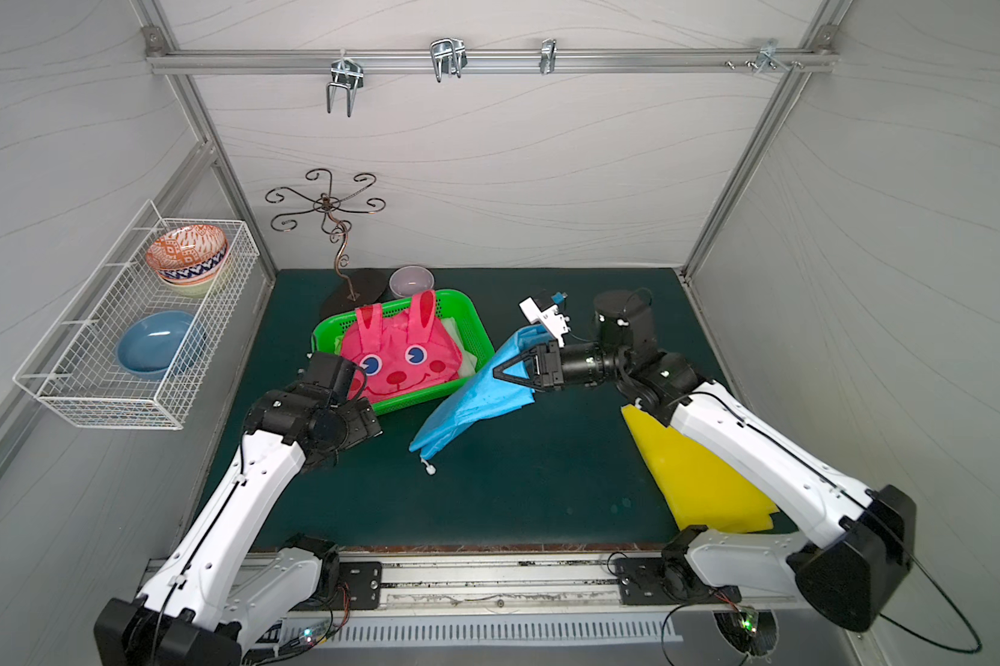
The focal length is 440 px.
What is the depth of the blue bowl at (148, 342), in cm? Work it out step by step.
Edges: (134, 373), (163, 310)
Actual size: about 9.9 cm
Apparent size = sqrt((163 - 134)^2 + (373 - 310)^2) = 69 px
Depth = focal length * actual size / apparent size = 440 * 9.9 / 69 = 63.1 cm
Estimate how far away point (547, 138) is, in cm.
97.9
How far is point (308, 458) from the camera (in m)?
0.53
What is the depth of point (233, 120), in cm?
92.4
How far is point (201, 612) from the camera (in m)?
0.39
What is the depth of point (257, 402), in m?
0.54
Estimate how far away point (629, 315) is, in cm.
54.2
